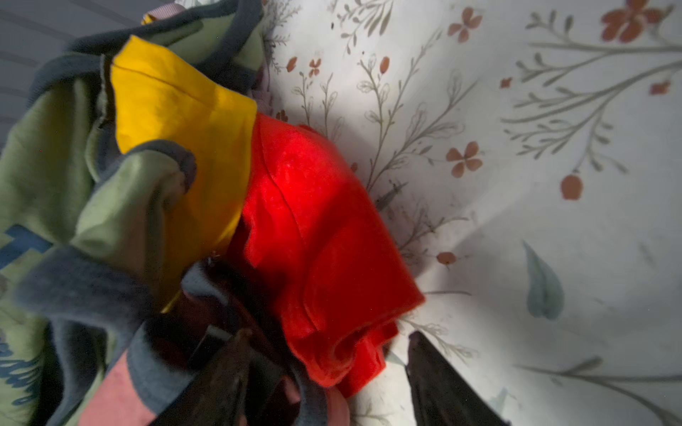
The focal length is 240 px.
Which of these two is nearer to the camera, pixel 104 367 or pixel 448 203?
pixel 448 203

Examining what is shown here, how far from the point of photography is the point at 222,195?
0.452 ft

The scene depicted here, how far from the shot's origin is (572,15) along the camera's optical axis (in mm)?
82

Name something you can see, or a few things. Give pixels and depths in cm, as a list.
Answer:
- mustard-yellow garment (177, 103): 12.2 cm

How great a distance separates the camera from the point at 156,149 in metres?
0.095

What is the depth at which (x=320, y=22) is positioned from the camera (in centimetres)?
16.0

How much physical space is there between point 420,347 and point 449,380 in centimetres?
1.8

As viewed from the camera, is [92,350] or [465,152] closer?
[465,152]

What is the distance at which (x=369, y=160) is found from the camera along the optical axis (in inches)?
5.36

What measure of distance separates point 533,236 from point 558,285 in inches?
0.67

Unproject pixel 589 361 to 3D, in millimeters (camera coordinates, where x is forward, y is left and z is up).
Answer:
(80, -88, -49)

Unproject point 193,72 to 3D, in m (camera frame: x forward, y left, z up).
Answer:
(0.127, 0.072, 0.067)

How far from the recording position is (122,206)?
8.1 centimetres

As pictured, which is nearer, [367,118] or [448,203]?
[448,203]

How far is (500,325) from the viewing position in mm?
96

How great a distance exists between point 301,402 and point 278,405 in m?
0.015

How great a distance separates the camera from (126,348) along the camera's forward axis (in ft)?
0.362

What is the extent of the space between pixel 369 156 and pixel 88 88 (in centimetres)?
16.4
